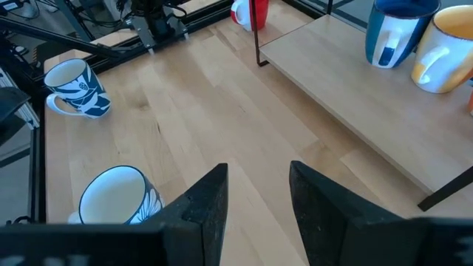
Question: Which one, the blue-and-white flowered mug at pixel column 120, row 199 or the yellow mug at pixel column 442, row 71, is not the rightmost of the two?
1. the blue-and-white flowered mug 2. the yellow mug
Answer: 1

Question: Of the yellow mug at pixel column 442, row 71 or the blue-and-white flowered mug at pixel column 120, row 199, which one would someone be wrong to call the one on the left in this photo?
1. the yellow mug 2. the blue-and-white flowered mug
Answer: 1

